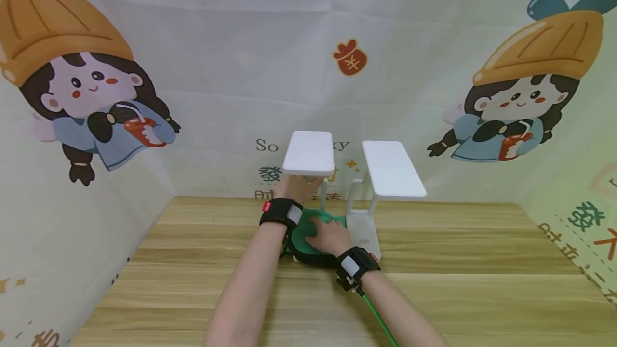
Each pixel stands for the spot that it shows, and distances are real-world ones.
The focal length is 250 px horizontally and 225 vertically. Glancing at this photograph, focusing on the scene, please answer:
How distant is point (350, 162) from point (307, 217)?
0.184 m

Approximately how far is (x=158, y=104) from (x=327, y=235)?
0.466 m

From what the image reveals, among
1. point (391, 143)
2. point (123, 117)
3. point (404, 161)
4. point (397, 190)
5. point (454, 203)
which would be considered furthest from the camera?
point (454, 203)

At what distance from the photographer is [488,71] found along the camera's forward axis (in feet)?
1.510

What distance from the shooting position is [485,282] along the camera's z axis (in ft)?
1.748

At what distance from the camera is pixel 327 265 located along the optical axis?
535mm

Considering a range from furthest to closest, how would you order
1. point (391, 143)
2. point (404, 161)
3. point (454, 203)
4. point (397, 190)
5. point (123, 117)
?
point (454, 203), point (123, 117), point (391, 143), point (404, 161), point (397, 190)

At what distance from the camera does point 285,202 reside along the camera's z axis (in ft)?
1.385

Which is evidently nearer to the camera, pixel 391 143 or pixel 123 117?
pixel 391 143

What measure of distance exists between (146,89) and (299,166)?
39.3cm

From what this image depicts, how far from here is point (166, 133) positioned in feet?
1.873

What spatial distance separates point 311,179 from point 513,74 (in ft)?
1.433

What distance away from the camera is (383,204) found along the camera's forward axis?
0.685 metres

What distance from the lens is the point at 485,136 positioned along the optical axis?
22.16 inches

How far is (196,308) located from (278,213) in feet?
0.871

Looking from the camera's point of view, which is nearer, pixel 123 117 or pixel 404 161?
pixel 404 161

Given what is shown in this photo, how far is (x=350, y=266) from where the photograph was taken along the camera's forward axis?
16.81 inches

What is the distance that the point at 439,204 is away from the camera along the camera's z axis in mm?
695

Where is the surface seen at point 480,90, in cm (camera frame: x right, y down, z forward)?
(31.5, -17.6, 47.9)

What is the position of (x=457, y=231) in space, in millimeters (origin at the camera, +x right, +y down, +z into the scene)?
(362, 169, 635)

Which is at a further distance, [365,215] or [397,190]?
[365,215]

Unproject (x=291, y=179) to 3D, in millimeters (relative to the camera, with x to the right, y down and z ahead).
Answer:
(-51, 15, 512)

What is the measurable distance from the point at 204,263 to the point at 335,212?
338mm
